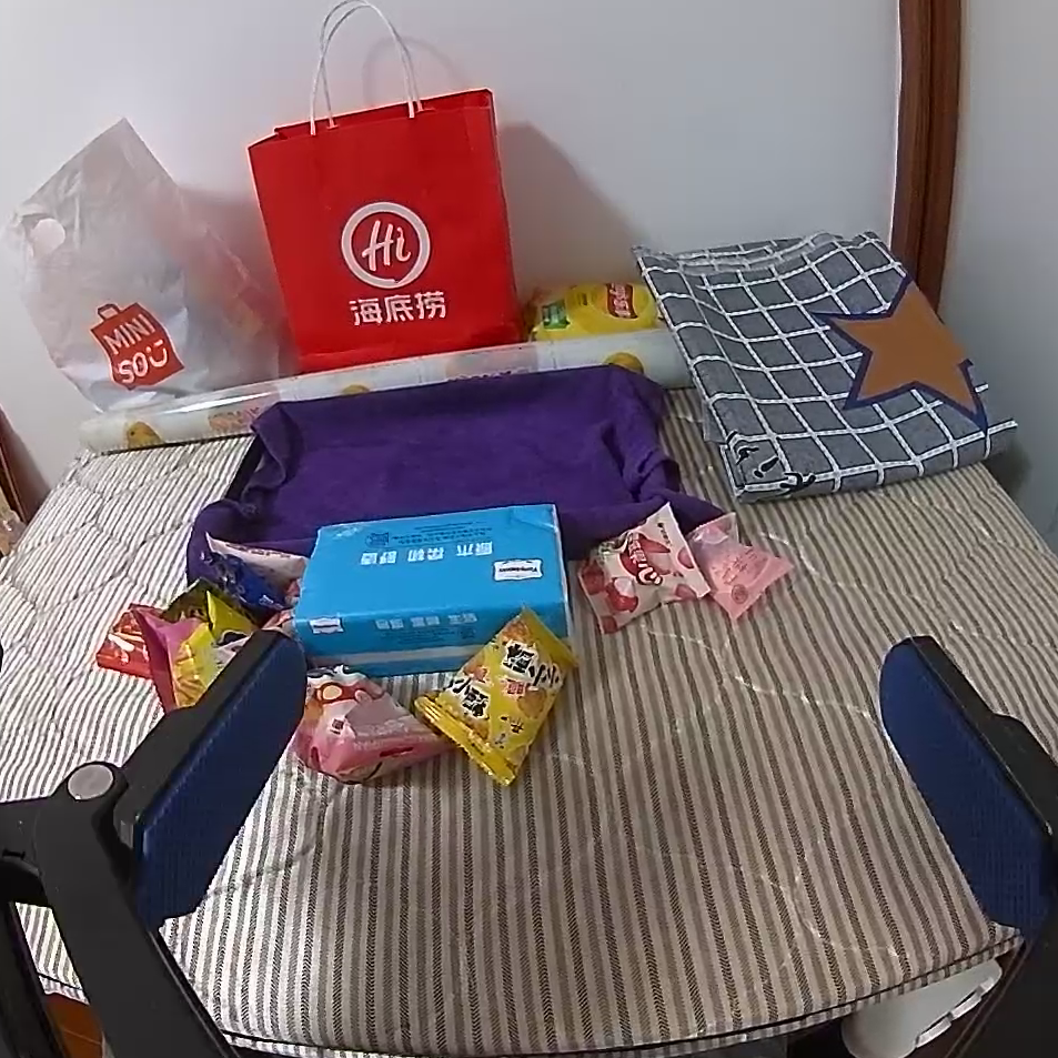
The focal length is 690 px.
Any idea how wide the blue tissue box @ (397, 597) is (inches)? 3.7 inches
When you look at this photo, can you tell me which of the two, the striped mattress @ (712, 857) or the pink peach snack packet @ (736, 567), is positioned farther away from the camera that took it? The pink peach snack packet
